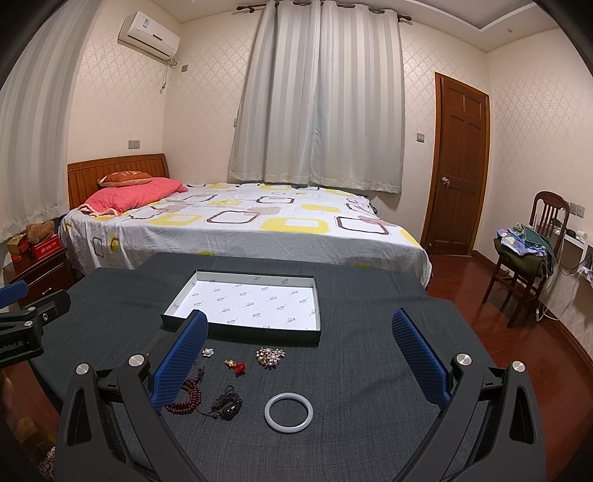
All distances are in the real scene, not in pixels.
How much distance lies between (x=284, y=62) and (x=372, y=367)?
235.3cm

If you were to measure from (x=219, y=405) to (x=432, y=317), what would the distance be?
49.5 cm

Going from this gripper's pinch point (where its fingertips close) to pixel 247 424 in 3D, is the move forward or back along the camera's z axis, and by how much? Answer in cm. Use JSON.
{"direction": "forward", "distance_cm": 11.1}

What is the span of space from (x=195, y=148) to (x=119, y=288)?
203.0cm

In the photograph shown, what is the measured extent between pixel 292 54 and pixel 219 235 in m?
1.982

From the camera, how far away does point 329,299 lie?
55.2cm

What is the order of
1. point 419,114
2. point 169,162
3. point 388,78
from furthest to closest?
point 169,162
point 419,114
point 388,78

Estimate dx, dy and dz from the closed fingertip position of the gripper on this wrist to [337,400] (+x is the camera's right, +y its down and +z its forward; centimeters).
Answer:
(5.6, 19.5, 15.8)

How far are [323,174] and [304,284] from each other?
1631 mm

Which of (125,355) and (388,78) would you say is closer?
(125,355)

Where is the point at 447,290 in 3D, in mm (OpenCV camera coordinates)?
(1207, 345, 1551)

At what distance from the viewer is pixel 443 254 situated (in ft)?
7.418

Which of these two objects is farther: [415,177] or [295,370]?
[415,177]

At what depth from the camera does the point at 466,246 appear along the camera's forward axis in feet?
7.295

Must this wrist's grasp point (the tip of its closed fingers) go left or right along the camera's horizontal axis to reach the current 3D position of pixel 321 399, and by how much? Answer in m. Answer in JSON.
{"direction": "right", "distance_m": 0.031}

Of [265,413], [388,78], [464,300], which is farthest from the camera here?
[388,78]

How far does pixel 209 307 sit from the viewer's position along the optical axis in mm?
482

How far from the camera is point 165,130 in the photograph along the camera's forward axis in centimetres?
196.0

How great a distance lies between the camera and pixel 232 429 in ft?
0.748

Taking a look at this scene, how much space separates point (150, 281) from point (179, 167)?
6.740 ft

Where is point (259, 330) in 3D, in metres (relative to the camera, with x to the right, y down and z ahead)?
(-0.072, 0.148, 0.391)

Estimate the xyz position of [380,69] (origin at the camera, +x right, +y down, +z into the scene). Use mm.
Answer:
(782, -1731, 1579)

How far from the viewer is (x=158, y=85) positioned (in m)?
1.608

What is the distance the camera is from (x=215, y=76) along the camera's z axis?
174.4 centimetres

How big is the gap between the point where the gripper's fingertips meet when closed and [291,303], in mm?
403

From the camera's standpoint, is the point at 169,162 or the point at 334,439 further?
the point at 169,162

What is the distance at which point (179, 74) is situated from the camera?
170.6 centimetres
